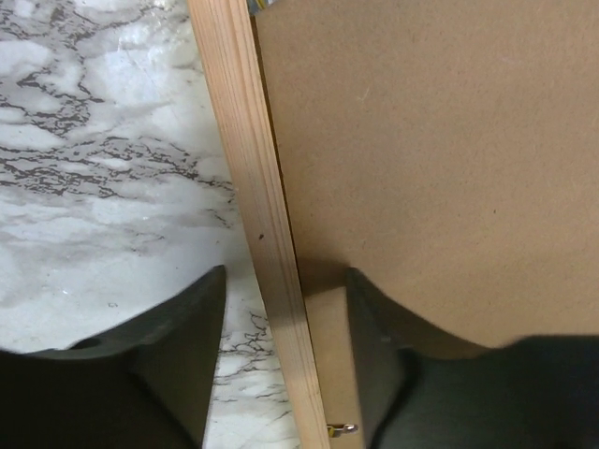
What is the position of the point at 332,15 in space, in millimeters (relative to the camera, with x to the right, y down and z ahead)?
(9, -65, 111)

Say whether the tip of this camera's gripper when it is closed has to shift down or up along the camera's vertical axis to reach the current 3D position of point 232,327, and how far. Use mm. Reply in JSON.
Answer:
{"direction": "down", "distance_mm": 27}

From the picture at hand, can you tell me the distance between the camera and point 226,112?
11.0 centimetres

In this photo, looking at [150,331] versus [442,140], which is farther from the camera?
[442,140]

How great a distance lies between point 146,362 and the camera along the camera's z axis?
6.8cm

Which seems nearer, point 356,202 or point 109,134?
point 109,134

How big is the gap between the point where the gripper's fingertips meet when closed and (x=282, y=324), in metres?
0.021

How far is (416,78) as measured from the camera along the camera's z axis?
123 millimetres

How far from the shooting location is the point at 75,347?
0.070 m

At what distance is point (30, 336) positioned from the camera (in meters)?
0.154

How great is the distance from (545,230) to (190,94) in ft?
0.514

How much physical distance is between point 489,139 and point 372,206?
1.95 inches

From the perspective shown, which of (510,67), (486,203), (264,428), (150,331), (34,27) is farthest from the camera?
(264,428)

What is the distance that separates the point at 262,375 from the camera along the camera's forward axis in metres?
0.188

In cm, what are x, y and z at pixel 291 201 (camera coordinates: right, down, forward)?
(-0.4, -1.0, 13.9)

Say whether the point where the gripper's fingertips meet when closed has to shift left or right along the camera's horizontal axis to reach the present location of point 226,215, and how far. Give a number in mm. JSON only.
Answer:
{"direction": "left", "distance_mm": 23}

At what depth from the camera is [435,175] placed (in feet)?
0.462

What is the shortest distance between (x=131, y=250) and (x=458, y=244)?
135mm

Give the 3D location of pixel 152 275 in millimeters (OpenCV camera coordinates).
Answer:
(-61, 19, 149)

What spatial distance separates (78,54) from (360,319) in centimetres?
11.4

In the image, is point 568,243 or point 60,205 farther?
point 568,243

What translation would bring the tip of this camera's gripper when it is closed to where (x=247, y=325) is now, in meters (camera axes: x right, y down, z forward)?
(-0.019, 0.026, 0.021)

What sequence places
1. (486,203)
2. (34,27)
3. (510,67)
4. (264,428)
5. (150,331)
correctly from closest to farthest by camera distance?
1. (150,331)
2. (34,27)
3. (510,67)
4. (486,203)
5. (264,428)

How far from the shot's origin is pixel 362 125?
0.129m

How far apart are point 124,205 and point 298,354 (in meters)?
0.093

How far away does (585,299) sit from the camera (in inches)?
7.30
